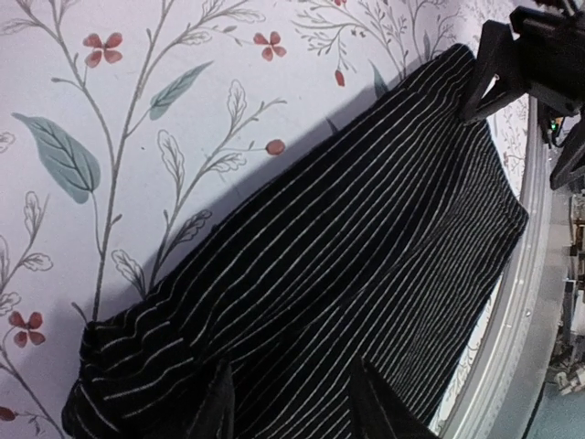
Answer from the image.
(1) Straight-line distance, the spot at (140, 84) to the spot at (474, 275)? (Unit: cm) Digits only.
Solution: 21.0
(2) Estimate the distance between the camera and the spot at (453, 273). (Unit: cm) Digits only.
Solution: 16.3
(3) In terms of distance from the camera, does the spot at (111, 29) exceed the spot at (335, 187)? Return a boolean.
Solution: false
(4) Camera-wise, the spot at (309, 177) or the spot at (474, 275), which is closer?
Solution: spot at (309, 177)
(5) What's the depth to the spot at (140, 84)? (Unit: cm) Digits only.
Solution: 8.3
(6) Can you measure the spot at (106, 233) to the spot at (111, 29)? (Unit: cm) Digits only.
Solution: 6.5
